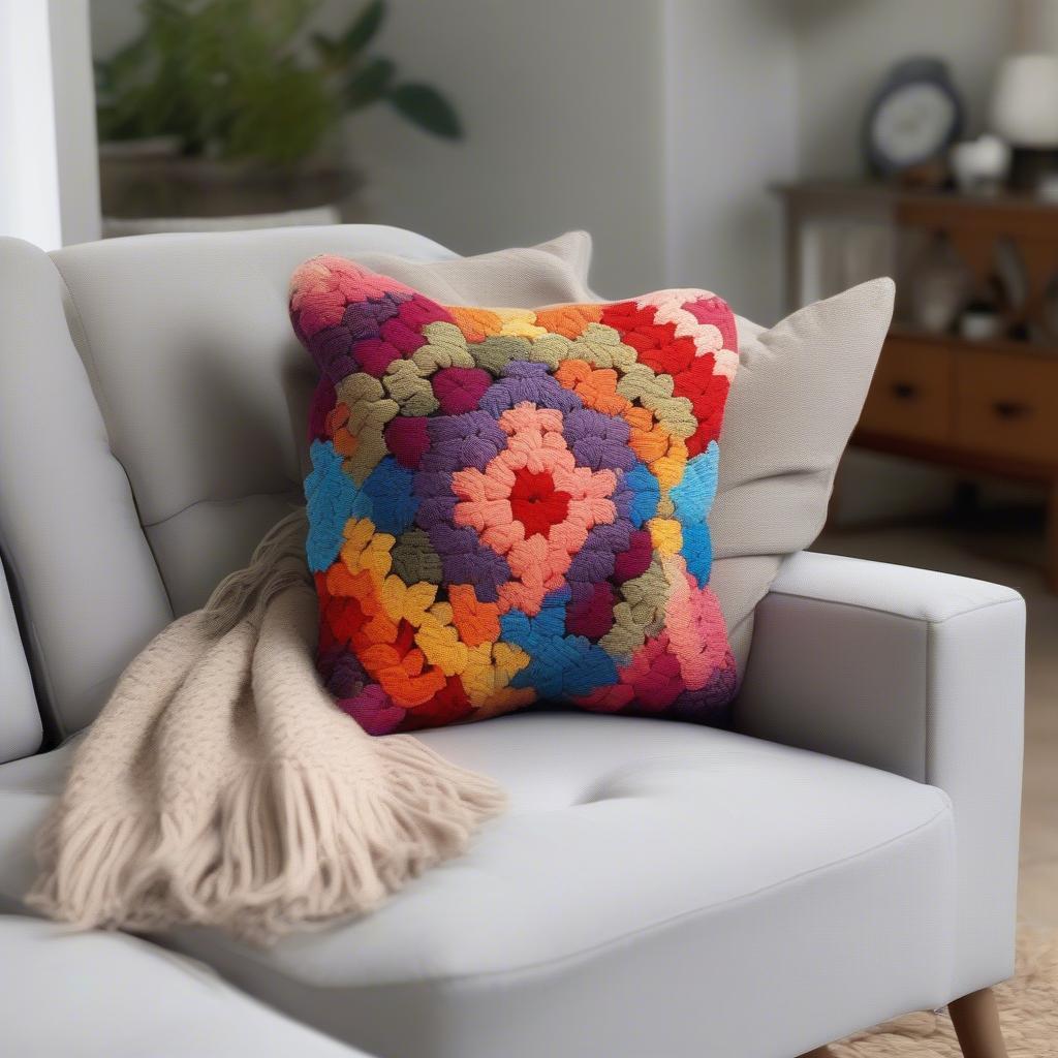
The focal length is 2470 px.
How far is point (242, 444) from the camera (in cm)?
256.7
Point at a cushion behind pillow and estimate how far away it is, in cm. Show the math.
Location: (789, 440)
Endpoints: (739, 668), (860, 284)
Apparent size = √((860 - 739)² + (668 - 284)²) = 403 px
Real size ≈ 40.8 cm
Distance = focal length · real size / apparent size = 2470 · 40.8 / 403 = 250.1 cm
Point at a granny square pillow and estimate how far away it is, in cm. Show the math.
Location: (515, 501)
Endpoints: (328, 256), (675, 717)
Apparent size = √((675 - 328)² + (717 - 256)²) = 577 px
Real size ≈ 55.1 cm
Distance = focal length · real size / apparent size = 2470 · 55.1 / 577 = 235.9 cm
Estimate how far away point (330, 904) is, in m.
2.001
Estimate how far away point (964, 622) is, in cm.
232.8
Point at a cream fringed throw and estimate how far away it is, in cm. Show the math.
Location: (244, 778)
Endpoints: (40, 837), (485, 778)
Apparent size = √((485 - 40)² + (837 - 778)²) = 449 px
Real size ≈ 38.6 cm
Distance = focal length · real size / apparent size = 2470 · 38.6 / 449 = 212.3 cm
